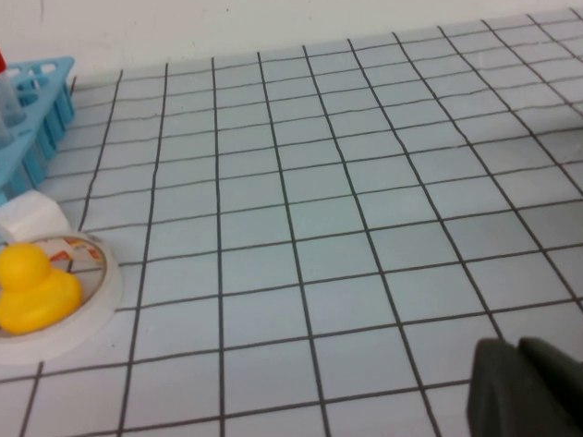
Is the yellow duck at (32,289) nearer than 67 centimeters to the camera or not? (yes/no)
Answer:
Yes
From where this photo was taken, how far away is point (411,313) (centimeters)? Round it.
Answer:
Approximately 29 centimeters
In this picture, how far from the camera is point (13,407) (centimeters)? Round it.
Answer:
Approximately 26 centimeters
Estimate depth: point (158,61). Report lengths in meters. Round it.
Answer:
Approximately 0.54 meters
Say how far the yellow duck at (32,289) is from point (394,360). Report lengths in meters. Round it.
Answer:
Approximately 0.19 meters
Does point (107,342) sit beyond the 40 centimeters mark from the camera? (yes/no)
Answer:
No
